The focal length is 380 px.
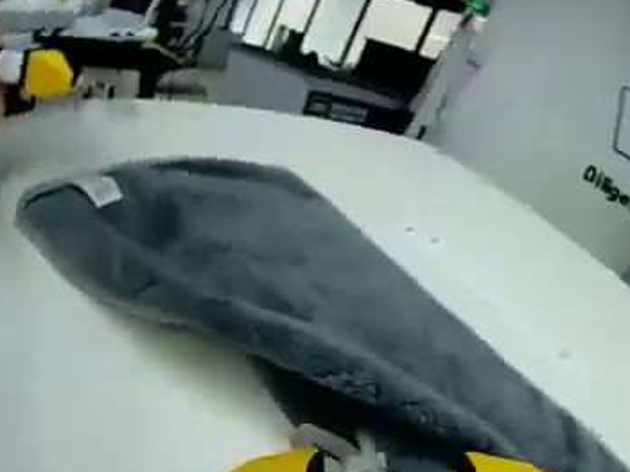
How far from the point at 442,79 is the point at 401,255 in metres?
2.365

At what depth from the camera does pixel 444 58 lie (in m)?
2.307

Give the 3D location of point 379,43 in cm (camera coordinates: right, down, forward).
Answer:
(60.8, -209.9, 371.1)

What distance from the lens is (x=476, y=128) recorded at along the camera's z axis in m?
2.486

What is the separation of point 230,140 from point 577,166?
2404 millimetres

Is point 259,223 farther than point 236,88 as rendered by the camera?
No

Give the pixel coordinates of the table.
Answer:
[0,426]

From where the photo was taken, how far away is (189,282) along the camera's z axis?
0.751 feet

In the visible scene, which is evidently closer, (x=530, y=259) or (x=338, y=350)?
(x=338, y=350)

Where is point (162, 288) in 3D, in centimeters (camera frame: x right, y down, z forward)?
(-9.2, 2.8, 21.4)

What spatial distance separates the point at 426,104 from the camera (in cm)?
241.3

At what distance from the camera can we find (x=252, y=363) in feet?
0.655

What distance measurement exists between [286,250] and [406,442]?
7.28 inches

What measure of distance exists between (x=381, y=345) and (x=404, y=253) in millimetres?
158

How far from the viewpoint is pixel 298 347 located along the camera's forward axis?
0.174m

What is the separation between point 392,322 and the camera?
268 mm

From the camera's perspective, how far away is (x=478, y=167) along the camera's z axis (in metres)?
2.541

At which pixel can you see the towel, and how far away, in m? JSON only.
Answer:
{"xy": [327, 320], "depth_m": 0.247}

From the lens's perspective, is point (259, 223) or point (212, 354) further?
point (259, 223)
